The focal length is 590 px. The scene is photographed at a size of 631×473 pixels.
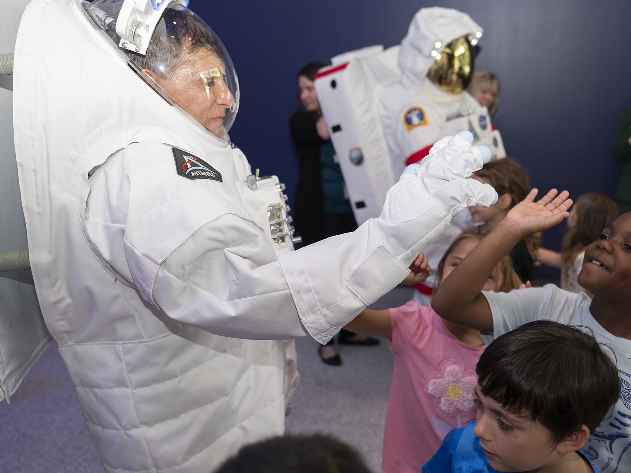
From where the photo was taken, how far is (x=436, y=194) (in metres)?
0.96

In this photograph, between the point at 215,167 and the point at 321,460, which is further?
the point at 215,167

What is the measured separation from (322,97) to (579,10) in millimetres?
2131

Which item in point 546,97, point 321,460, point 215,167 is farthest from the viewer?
point 546,97

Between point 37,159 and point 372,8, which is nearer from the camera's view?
point 37,159

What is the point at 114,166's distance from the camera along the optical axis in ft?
3.37

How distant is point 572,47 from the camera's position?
152 inches

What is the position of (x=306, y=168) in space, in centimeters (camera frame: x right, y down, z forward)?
(-4, -36, 314)

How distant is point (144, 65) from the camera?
113 centimetres

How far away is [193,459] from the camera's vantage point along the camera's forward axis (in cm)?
117

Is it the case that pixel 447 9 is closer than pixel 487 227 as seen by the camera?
No

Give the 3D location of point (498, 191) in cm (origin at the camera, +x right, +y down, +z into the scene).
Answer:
(65, -16, 206)

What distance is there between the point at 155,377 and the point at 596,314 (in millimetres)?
870

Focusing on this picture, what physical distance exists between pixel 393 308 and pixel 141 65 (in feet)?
2.56

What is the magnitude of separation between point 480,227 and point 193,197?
0.96 meters

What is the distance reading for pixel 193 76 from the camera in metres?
1.16

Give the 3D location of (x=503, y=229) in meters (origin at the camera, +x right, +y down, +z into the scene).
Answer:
(0.35, -0.01, 1.08)

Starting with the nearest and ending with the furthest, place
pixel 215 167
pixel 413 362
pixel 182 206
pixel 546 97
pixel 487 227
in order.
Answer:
1. pixel 182 206
2. pixel 215 167
3. pixel 413 362
4. pixel 487 227
5. pixel 546 97

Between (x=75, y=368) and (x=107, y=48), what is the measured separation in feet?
1.98

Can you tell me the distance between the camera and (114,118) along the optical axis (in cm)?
107

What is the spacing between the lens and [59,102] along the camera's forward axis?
3.46 ft

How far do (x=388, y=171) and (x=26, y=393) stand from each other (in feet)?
6.46

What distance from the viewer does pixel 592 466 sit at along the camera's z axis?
0.99 metres
